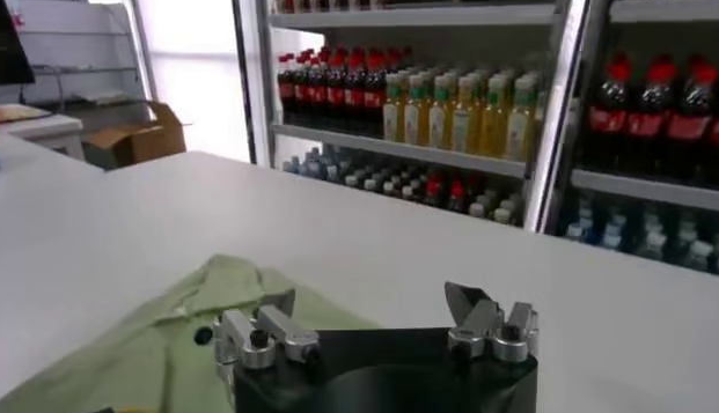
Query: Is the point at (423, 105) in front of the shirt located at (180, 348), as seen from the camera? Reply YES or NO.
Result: NO
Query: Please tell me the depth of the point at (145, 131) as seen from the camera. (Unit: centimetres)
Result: 253.7 cm
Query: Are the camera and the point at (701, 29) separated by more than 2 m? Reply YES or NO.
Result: NO
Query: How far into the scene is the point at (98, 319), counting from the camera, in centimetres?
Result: 35.8 cm
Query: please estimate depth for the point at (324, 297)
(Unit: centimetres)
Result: 38.4 cm
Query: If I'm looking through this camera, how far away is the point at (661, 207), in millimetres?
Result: 980 mm
